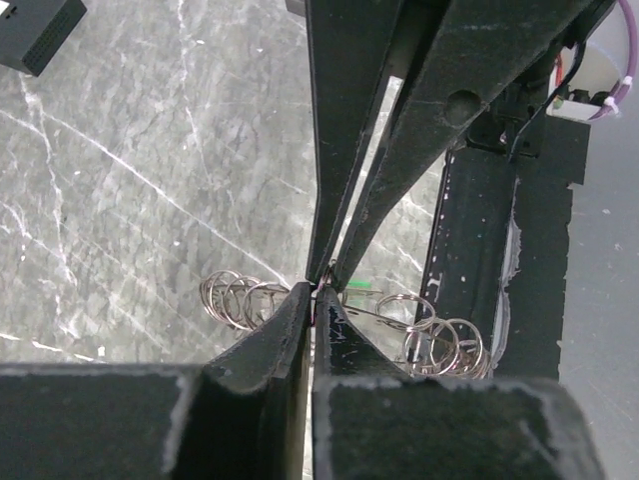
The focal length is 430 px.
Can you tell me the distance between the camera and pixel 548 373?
0.338m

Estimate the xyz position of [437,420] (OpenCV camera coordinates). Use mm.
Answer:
(9, 13, 32)

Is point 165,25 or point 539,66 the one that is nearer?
point 539,66

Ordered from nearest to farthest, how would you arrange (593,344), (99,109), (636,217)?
(593,344)
(636,217)
(99,109)

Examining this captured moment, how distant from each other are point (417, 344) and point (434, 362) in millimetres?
20

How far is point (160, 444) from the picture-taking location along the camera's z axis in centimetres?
3.1

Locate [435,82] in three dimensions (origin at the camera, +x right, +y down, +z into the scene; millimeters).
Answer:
(25, -34, 92)

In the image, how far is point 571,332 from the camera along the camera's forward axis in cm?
34.8

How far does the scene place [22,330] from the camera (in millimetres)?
383

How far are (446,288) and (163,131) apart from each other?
1.029ft

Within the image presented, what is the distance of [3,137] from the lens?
0.448m

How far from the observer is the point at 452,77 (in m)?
0.090

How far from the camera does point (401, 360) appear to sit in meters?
0.354

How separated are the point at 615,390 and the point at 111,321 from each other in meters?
0.424

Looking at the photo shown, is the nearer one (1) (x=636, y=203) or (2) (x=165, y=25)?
(1) (x=636, y=203)

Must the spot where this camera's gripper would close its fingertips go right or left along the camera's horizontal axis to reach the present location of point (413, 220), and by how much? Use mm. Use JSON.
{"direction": "right", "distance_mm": 87}

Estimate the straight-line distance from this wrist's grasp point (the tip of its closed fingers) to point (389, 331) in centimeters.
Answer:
22.9

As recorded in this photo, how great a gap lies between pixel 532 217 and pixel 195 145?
1.070 feet

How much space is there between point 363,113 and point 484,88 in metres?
0.028

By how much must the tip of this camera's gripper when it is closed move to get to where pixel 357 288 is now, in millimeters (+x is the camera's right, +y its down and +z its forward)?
(35, 24, 225)

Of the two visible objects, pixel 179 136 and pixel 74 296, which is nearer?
pixel 74 296

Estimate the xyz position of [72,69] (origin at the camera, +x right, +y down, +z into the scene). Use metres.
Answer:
(-0.266, -0.183, 0.470)

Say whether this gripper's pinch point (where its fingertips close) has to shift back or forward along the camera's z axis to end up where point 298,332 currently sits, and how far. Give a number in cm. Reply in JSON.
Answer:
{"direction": "back", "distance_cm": 5.0}

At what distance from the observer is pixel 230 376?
7.3 cm

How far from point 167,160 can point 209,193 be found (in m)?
0.057

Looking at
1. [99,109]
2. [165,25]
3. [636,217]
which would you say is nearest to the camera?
[636,217]

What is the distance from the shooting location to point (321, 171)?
0.386ft
